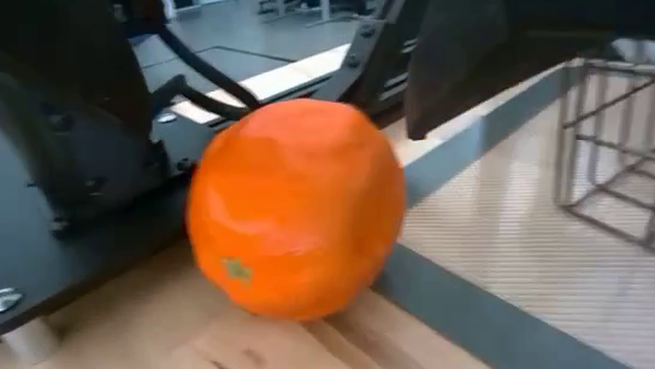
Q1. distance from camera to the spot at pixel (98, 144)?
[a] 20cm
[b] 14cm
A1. [b] 14cm

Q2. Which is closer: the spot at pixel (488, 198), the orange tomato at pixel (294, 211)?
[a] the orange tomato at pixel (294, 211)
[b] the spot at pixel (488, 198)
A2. [a] the orange tomato at pixel (294, 211)

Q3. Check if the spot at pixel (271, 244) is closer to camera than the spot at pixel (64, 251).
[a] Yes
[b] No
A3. [a] Yes

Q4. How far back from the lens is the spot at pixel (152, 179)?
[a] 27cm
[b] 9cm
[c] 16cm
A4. [c] 16cm

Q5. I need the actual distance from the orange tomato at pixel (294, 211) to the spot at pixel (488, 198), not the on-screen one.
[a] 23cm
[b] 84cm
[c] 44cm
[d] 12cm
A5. [d] 12cm

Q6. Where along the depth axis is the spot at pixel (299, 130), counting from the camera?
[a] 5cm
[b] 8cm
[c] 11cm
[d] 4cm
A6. [c] 11cm

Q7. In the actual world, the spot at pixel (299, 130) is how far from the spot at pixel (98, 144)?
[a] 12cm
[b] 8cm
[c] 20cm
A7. [b] 8cm

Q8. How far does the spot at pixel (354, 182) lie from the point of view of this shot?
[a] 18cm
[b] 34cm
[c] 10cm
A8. [c] 10cm

